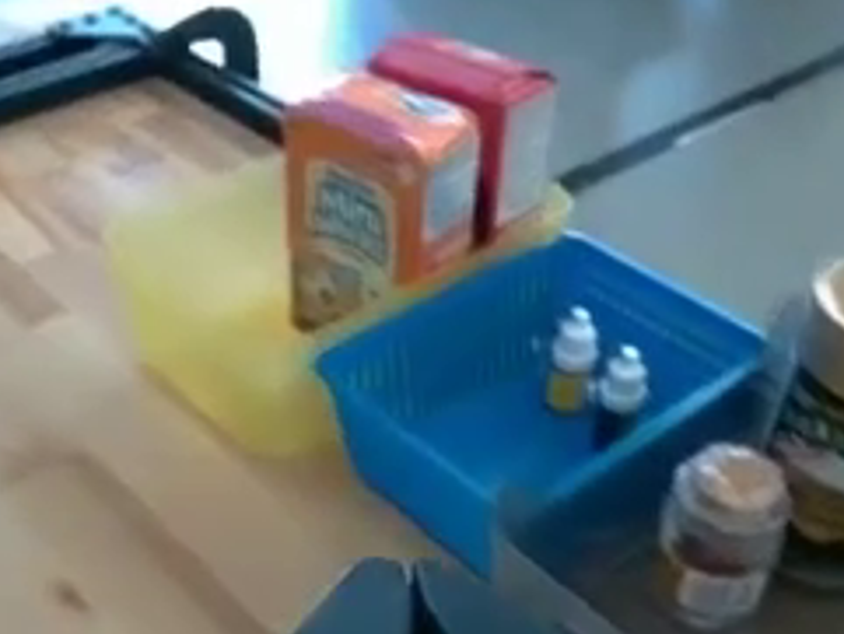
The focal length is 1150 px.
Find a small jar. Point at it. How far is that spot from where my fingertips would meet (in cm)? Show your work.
Where the fingertips would meet: at (437, 620), depth ≈ 10.9 cm
Small jar: at (723, 530), depth ≈ 38.3 cm
Ahead = object depth − fingertip depth = 38.3 − 10.9 = 27.4 cm
Right of the fingertips ≈ 12.2 cm
Down from the fingertips ≈ 1.7 cm
Straight-line distance = √(ahead² + right² + down²) = √(27.4² + 12.2² + 1.7²) = 30.0 cm
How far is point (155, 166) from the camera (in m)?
0.680
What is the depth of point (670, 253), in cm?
215.2
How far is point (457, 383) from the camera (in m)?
0.501
